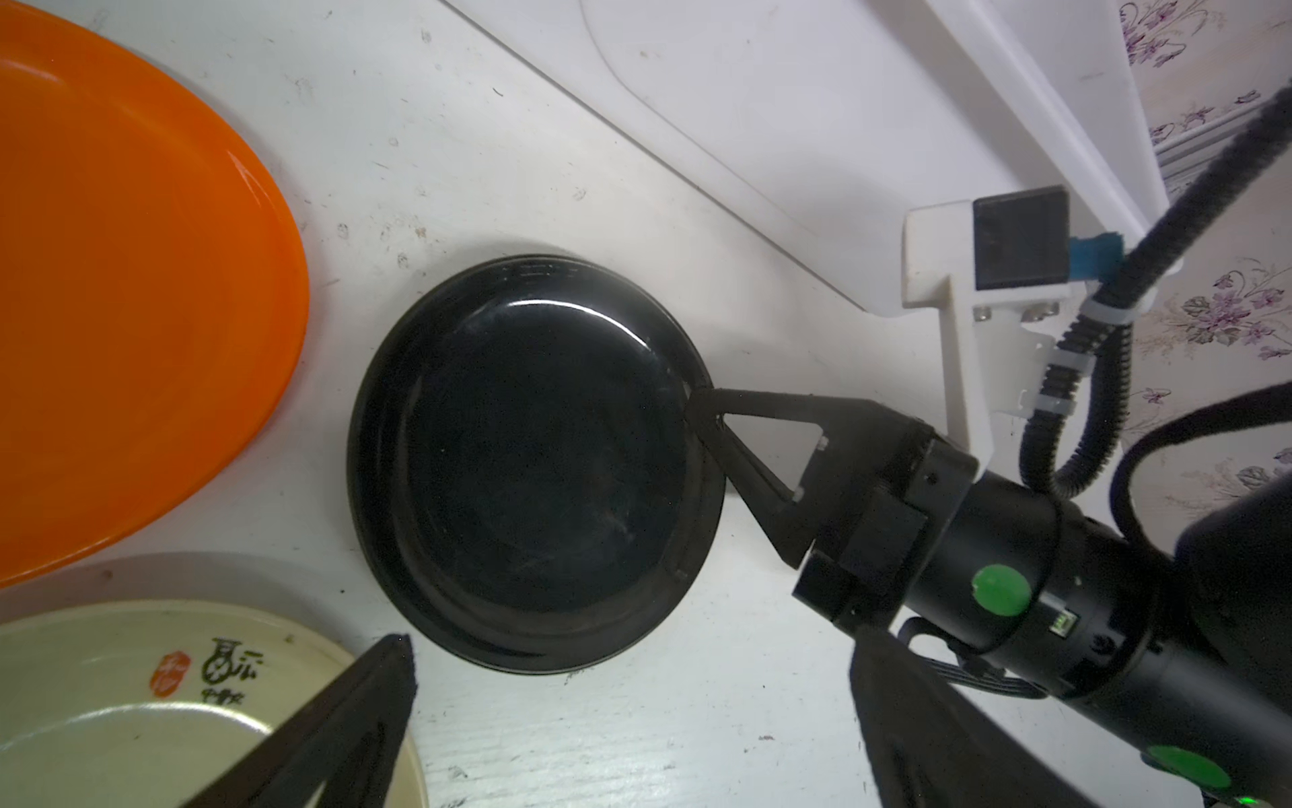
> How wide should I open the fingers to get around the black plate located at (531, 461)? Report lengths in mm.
140 mm
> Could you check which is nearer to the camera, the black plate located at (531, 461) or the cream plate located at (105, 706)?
The cream plate
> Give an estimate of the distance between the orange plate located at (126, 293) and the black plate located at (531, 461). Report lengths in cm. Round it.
13 cm
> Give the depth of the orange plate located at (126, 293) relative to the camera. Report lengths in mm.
132 mm
